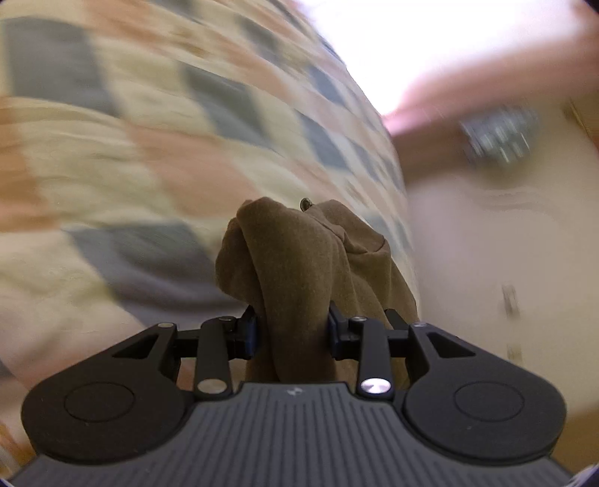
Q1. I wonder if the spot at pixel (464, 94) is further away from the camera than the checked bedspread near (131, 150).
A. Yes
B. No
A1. A

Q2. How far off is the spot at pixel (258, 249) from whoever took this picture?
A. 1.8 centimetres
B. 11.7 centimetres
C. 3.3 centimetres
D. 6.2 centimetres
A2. B

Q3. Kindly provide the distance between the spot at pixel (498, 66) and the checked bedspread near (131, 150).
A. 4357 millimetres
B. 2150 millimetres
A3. B

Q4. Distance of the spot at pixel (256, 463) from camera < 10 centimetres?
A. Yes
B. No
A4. A

